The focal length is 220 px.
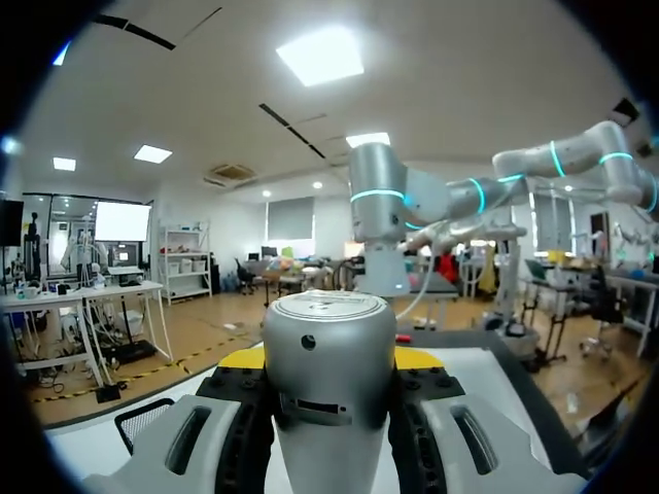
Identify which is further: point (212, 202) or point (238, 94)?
point (212, 202)

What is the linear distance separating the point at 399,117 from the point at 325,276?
261.9cm

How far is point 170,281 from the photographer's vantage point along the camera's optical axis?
365.7cm

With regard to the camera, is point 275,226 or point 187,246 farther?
point 275,226

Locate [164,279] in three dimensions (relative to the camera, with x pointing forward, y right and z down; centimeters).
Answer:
(345.6, -349.4, 51.1)

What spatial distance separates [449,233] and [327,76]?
5.557 feet

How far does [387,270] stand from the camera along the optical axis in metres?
0.345

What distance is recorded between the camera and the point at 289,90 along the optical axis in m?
1.742

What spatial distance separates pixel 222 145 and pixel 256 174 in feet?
4.689

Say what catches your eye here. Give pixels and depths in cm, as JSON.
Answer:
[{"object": "probe", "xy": [330, 401], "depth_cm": 6.5}]

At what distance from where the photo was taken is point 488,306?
10.327 ft

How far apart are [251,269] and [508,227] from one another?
5.340 metres

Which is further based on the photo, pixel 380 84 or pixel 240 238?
pixel 240 238

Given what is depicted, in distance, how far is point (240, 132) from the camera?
2465mm

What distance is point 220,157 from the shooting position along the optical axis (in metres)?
3.134

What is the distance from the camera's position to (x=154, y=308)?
113.44 inches

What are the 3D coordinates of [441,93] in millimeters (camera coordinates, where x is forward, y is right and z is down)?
(1624, 1123, -1705)

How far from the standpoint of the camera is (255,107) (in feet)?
6.464
